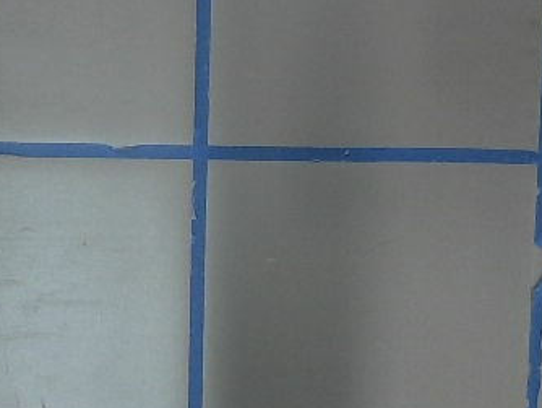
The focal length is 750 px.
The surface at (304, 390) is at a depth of 537 mm.
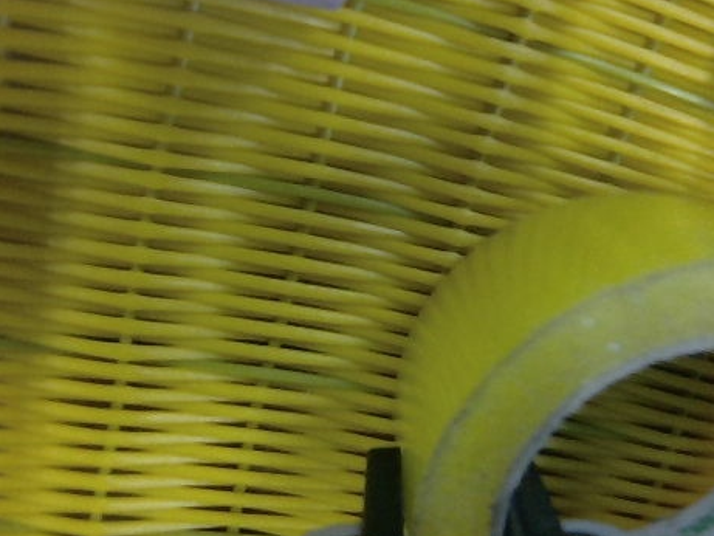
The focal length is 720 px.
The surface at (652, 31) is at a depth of 158 mm.
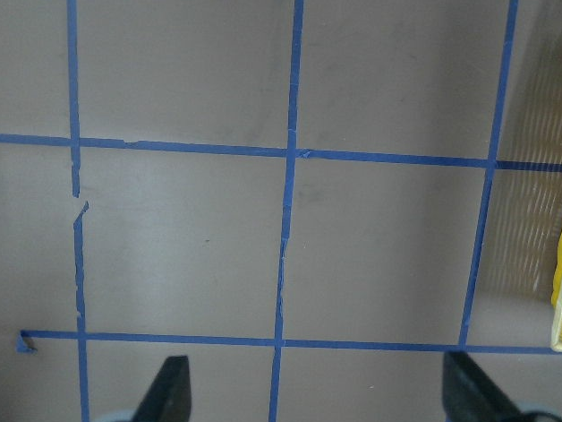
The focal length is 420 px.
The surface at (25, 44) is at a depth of 448 mm.
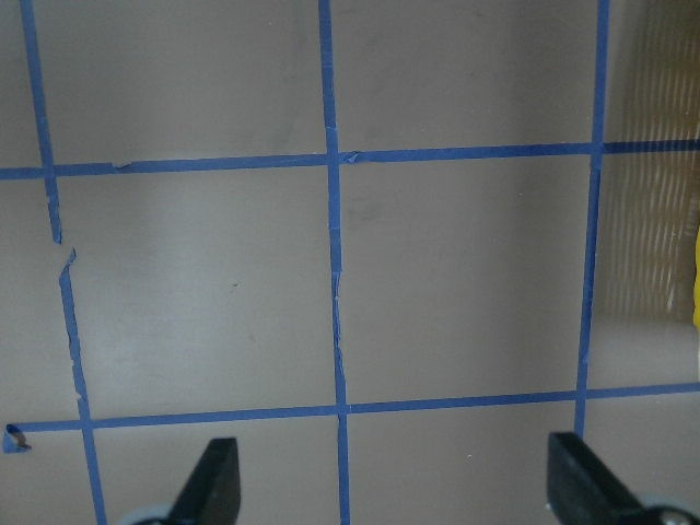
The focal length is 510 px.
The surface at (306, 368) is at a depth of 486 mm.
